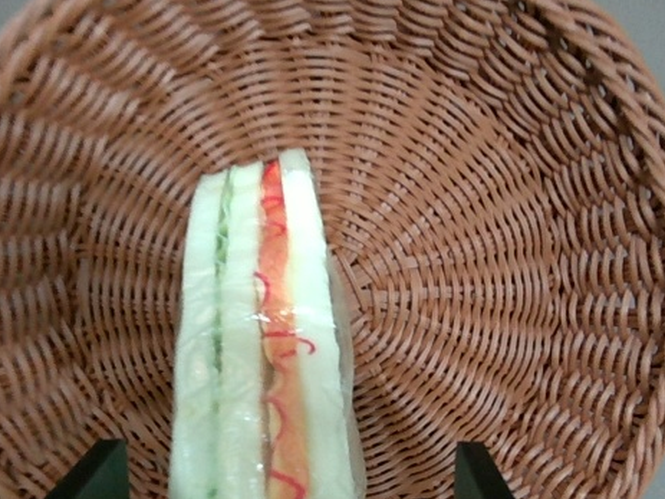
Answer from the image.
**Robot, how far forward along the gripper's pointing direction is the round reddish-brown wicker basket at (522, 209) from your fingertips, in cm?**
approx. 9.4cm

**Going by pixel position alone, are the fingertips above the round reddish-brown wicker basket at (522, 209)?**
no

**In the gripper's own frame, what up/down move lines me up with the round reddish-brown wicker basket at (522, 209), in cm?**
6.5cm up

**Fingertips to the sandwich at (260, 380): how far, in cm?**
approx. 2.4cm

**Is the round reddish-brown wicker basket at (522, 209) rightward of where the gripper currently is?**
yes

